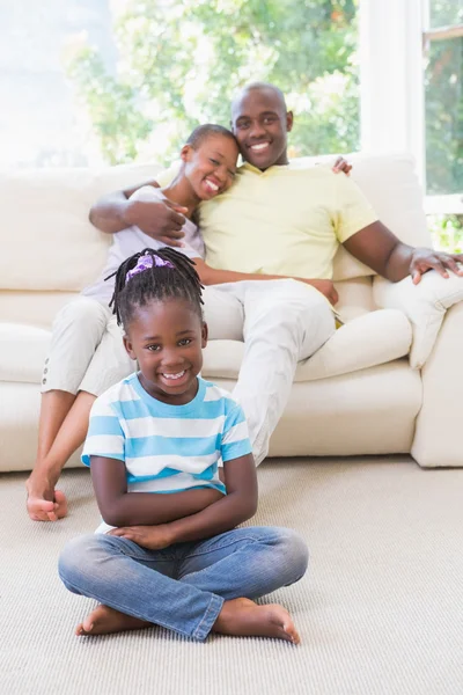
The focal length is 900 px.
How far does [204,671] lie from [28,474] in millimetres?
1230

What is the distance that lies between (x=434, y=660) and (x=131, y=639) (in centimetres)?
46

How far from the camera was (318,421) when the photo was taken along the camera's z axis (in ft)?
7.47

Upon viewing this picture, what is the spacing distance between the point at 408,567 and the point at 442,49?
2.56m

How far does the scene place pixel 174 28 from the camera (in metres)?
3.86

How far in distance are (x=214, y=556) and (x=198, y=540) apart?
59 millimetres

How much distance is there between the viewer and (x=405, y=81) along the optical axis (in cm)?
364

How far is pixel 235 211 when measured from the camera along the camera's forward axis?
8.44ft

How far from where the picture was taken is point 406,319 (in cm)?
231

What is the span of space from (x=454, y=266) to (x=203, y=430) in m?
1.07

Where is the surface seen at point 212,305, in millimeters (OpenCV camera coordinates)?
(-49, -108, 2311)

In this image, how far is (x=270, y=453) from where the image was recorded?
7.68ft

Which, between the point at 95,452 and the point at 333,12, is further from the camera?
the point at 333,12

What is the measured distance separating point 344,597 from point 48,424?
86 centimetres

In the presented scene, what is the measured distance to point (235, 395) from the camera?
2004 millimetres

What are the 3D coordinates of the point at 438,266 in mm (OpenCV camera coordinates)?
(534, -208, 2324)

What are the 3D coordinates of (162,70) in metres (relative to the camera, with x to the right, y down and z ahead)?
(-0.30, -1.20, 3.89)

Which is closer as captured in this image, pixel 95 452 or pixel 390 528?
pixel 95 452

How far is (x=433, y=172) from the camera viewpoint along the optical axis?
3.69 metres

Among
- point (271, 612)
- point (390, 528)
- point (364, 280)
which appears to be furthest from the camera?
point (364, 280)

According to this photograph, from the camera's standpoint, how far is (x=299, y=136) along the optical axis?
3887 mm

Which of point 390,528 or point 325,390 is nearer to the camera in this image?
point 390,528

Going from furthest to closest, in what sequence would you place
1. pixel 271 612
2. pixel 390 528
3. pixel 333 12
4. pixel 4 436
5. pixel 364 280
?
pixel 333 12 > pixel 364 280 > pixel 4 436 > pixel 390 528 > pixel 271 612
